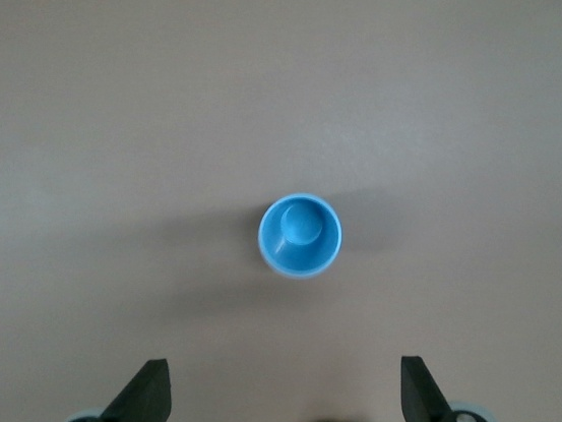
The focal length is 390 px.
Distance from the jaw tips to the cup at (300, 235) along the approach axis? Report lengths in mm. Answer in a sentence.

In the gripper's forward direction, the gap from the tips to the cup at (300, 235) measures 318 mm.

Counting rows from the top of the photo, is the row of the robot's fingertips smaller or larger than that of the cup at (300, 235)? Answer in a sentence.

The row number is larger for the robot's fingertips.

